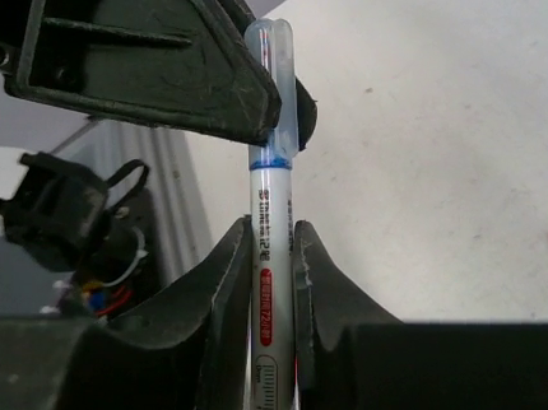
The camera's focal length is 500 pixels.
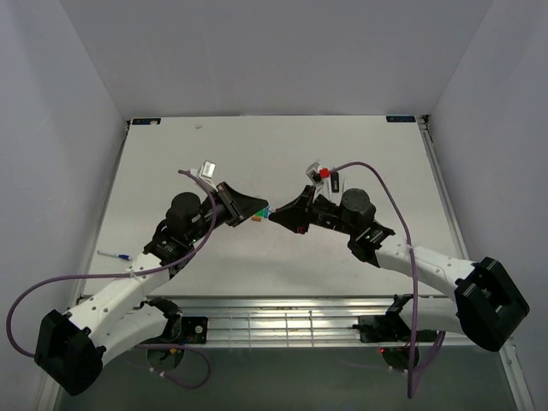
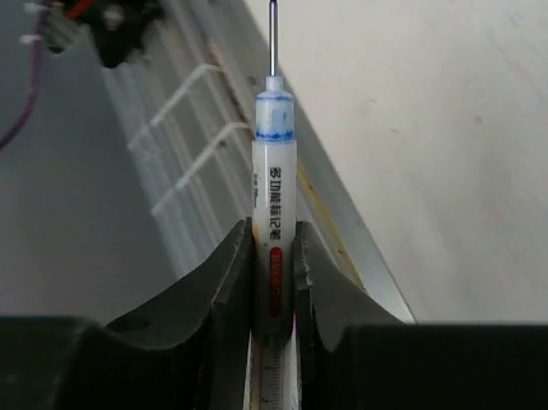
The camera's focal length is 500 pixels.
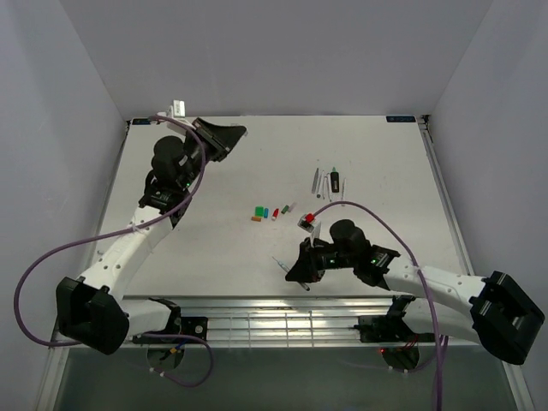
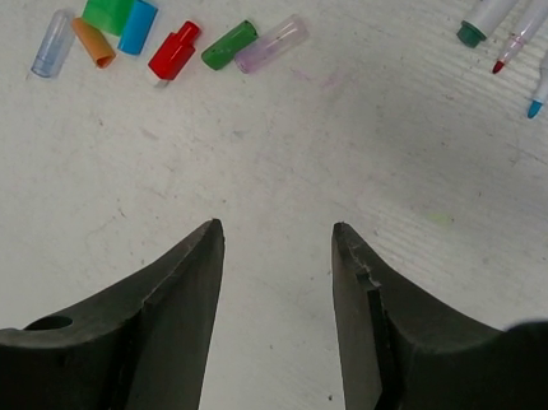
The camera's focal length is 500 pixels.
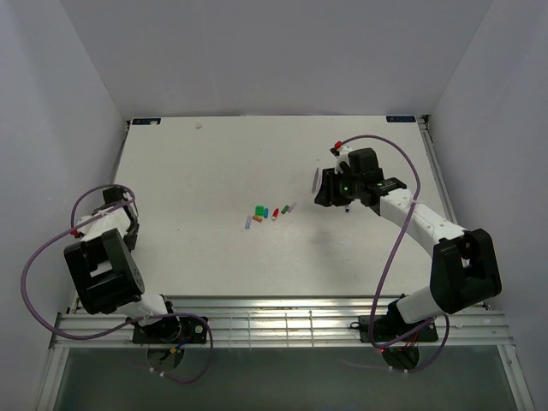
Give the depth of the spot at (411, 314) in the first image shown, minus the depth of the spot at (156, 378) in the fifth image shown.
25.5 cm.

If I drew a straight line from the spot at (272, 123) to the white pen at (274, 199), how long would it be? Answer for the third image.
1.9 cm.

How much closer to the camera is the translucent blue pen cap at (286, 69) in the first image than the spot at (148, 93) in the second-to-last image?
15.4 cm.

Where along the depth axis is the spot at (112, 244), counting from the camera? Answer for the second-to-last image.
32.4 cm.

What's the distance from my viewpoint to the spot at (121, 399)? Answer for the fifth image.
6.8 cm.

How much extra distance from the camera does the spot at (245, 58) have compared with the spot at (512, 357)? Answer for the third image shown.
25.4 cm.

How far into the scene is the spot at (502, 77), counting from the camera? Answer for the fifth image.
21.4 cm.

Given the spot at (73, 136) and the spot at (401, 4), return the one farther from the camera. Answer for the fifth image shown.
The spot at (73, 136).

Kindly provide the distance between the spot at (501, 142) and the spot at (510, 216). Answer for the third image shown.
2.9 cm.

